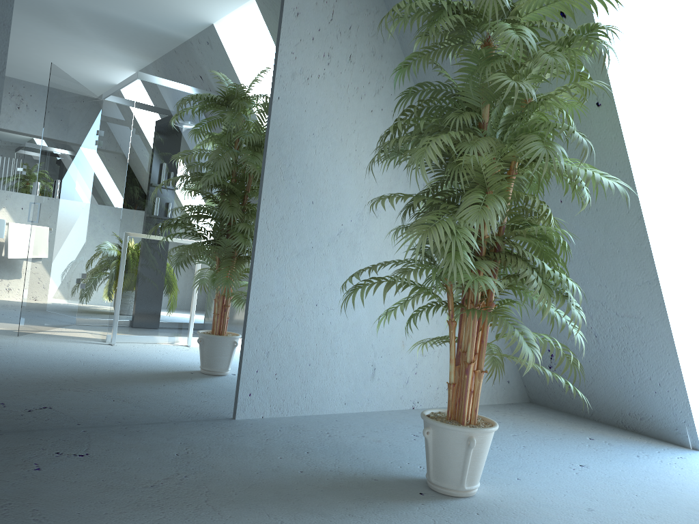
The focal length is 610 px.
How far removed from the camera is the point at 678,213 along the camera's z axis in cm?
298

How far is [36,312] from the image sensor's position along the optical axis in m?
2.34

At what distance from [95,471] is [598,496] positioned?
1850 mm

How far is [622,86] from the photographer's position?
8.61 feet

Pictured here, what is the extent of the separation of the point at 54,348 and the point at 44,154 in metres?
0.75

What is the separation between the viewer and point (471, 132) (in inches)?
84.6

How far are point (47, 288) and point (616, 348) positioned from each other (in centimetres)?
285

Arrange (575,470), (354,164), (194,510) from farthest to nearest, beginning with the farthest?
(354,164), (575,470), (194,510)

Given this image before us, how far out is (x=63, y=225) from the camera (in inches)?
93.6

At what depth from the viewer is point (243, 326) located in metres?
2.87

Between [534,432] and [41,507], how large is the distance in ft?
8.12

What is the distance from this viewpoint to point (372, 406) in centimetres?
334

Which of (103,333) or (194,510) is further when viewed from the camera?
(103,333)

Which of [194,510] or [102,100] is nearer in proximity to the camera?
[194,510]

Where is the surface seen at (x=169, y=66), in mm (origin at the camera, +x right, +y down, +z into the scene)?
(-770, -837, 2591)

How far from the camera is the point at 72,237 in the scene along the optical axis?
2400 millimetres

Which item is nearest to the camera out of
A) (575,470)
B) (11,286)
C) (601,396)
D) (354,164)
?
(11,286)

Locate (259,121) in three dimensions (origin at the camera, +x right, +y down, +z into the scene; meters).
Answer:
(-0.42, -0.66, 2.86)

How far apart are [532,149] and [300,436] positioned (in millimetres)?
1610

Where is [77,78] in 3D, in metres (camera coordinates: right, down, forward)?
(-1.07, -0.72, 2.38)

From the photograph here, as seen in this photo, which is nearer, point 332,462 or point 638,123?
point 332,462

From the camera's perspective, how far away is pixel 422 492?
7.07ft

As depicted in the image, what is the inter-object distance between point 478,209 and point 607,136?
1.13 meters
